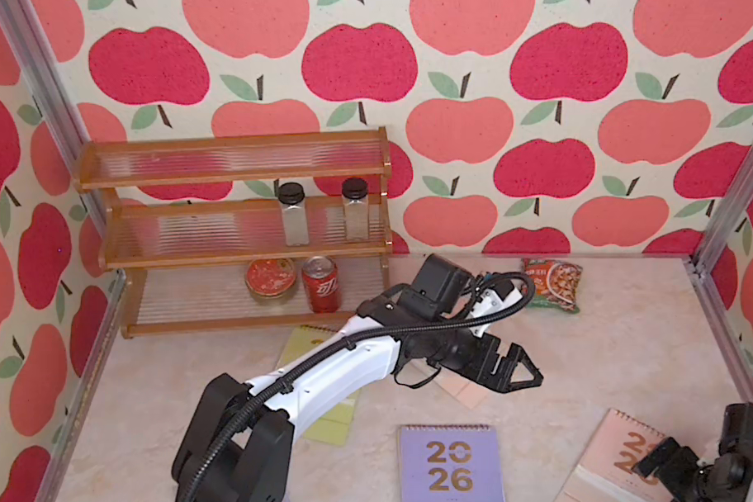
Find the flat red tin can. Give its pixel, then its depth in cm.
(270, 280), 112.8 cm
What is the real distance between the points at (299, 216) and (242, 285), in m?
0.235
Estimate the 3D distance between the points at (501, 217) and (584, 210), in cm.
15.9
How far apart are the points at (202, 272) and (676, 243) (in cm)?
96.2
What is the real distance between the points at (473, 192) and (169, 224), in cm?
59.0
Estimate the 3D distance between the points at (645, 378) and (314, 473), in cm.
59.1
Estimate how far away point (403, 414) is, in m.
0.997
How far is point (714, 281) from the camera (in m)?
1.254
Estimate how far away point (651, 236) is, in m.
1.230
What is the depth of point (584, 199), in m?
1.172
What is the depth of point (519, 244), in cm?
123.8
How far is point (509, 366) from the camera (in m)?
0.760
